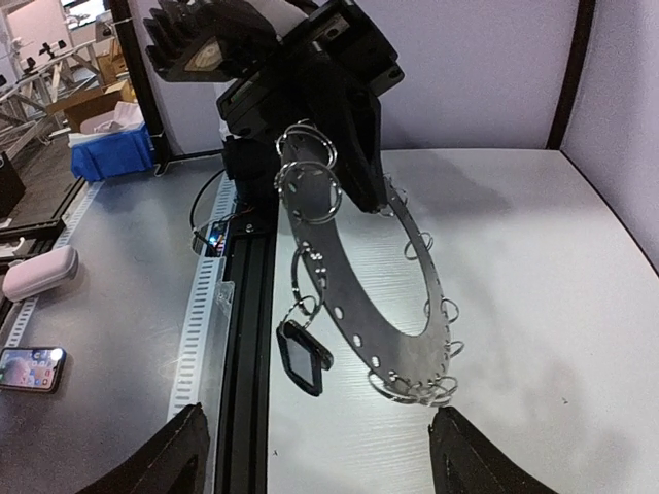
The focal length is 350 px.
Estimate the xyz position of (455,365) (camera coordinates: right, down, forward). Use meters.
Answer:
(0.168, 0.147, 0.401)

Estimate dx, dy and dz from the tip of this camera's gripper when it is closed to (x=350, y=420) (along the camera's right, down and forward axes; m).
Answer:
(0.034, 0.143, 0.273)

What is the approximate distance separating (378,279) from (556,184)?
1.641 ft

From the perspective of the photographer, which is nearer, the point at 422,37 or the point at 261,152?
the point at 261,152

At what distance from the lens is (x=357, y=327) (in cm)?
11.5

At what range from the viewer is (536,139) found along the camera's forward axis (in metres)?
0.815

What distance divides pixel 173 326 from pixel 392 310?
31.0 cm

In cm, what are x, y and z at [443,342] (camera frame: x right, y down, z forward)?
(6.3, 4.9, 17.0)

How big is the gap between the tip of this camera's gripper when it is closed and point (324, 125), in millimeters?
129

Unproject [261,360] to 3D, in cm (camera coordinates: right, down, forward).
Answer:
(-7.5, 14.3, 42.8)

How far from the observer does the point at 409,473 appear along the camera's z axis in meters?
0.316

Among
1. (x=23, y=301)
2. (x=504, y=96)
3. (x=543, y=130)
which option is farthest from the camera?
(x=543, y=130)

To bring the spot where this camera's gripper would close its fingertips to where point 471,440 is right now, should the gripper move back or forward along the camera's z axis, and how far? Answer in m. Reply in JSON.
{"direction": "back", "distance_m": 0.023}

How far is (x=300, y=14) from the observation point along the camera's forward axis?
0.167 m

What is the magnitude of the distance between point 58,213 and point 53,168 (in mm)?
2767

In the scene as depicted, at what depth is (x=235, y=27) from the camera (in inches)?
4.23

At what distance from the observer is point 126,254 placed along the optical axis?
57.7cm

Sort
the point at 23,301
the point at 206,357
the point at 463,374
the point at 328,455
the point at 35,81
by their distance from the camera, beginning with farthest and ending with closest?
the point at 35,81, the point at 23,301, the point at 206,357, the point at 463,374, the point at 328,455

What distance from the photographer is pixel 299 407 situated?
382 mm

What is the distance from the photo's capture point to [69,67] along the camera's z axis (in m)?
3.383

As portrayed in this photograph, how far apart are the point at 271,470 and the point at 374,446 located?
0.380 feet

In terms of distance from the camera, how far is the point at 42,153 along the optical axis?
2.922m

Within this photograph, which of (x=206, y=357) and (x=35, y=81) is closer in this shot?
(x=206, y=357)

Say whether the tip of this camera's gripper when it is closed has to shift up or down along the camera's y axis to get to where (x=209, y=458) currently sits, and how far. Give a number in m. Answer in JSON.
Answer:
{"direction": "down", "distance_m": 0.186}

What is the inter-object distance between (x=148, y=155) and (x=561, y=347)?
89.7cm

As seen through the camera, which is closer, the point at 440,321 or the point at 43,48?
the point at 440,321

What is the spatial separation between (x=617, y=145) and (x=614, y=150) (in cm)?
1.6
